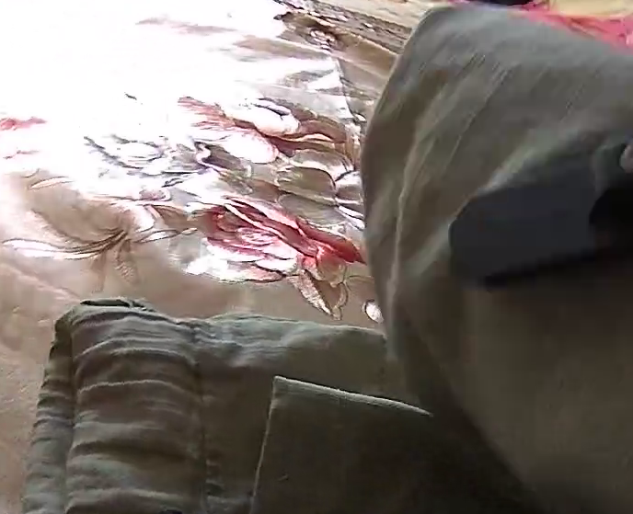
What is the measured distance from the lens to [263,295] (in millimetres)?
264

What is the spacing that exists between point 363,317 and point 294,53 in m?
0.375

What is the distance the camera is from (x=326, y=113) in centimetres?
49.3

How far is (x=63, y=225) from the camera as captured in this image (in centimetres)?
26.2

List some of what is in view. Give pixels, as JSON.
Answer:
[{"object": "olive pants", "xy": [151, 429]}]

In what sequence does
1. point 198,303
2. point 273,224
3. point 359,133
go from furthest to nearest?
point 359,133, point 273,224, point 198,303

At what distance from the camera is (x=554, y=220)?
0.099 metres

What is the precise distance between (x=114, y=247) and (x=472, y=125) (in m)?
0.165

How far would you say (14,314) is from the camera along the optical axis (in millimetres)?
218

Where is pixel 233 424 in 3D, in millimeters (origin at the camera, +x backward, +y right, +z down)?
(-147, -18, 36)

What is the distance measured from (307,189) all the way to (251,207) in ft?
0.198

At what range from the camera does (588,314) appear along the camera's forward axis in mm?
105

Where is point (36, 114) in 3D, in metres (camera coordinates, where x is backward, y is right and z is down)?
(-0.343, -0.148, -0.081)

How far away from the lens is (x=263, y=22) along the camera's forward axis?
2.129 feet

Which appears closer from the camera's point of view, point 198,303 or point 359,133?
point 198,303

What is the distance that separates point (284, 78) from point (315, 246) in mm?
258

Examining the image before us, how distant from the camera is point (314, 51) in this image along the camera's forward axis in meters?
0.615
